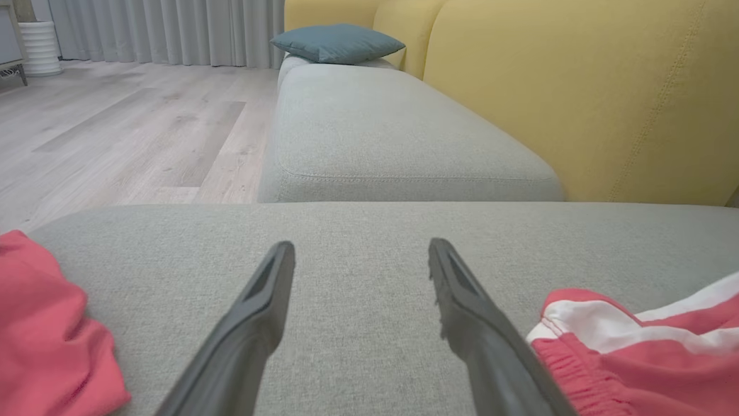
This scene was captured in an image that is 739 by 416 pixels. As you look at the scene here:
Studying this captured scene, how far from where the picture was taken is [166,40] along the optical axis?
3121 millimetres

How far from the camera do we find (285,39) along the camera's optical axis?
5.438ft

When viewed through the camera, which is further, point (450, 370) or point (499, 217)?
point (499, 217)

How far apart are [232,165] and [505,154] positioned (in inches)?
41.03

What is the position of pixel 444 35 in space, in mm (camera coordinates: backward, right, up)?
(-1335, 284, 655)

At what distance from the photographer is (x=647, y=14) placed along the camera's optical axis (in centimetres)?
56.6

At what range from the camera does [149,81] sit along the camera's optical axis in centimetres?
251.3

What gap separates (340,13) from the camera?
2518 mm

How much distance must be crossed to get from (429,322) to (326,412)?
3.64 inches

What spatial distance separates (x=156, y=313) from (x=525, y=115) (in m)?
0.85

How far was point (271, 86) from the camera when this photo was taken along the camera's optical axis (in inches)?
103.88

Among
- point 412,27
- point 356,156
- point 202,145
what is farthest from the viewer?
point 412,27

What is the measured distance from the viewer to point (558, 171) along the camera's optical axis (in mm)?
723

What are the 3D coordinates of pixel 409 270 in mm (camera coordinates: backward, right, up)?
(-289, 34, -52)

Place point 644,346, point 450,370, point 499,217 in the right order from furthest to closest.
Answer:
point 499,217, point 450,370, point 644,346

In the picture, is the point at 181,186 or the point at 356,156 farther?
the point at 181,186

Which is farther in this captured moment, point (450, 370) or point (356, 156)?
point (356, 156)

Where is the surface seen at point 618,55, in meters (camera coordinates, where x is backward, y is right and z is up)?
(-0.603, 0.429, 0.263)

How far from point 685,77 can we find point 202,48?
11.881 feet

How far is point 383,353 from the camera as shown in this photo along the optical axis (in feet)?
0.70

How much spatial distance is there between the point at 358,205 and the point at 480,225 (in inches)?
5.48

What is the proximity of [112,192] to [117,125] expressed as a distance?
76.8 cm

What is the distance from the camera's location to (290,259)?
95 millimetres
